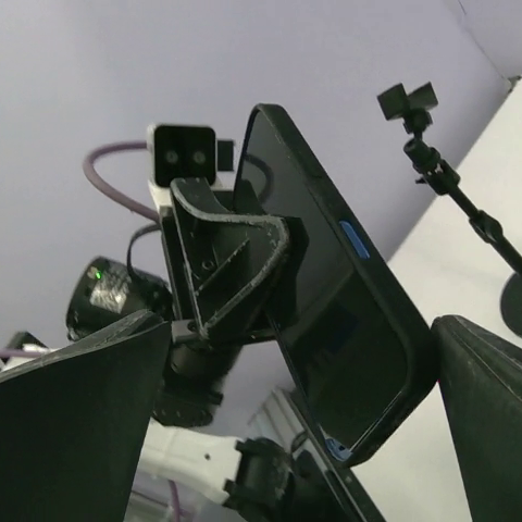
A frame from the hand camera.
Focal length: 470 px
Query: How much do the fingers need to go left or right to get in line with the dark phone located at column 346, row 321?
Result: The lateral offset of the dark phone located at column 346, row 321 from the gripper fingertips is 1.6 centimeters to the right.
